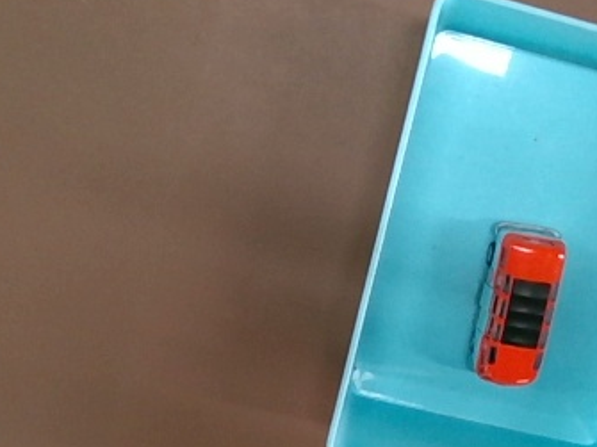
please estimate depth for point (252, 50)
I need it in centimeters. 53 centimeters
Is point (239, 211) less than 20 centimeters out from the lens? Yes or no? no
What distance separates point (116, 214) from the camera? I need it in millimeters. 560 millimeters
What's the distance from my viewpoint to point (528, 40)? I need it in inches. 19 inches
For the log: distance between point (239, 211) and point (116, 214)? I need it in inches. 4 inches
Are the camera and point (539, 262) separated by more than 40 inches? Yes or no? no
